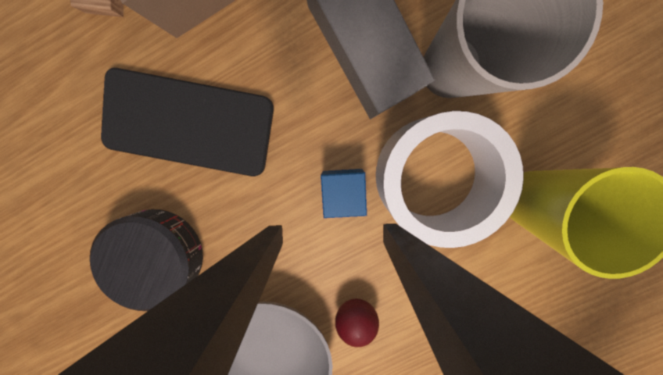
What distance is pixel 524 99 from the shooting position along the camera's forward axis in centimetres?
24.7

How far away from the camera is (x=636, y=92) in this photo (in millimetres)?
244

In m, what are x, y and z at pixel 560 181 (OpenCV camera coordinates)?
(0.155, -0.004, 0.195)

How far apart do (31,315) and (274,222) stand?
26.6cm

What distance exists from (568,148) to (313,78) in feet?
0.751

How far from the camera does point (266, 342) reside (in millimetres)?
284

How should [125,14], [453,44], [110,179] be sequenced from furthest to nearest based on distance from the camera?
[110,179]
[125,14]
[453,44]

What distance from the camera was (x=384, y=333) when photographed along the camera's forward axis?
28.4cm

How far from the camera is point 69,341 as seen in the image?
29.4 cm

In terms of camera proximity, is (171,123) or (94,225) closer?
(171,123)

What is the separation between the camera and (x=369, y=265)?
0.896 ft

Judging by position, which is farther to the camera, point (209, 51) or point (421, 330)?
point (421, 330)

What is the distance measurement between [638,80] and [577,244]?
0.152 m

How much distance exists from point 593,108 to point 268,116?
277 mm

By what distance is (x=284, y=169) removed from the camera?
0.856ft

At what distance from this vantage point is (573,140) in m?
0.251

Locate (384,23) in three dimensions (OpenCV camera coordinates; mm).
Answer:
(34, -107, 187)
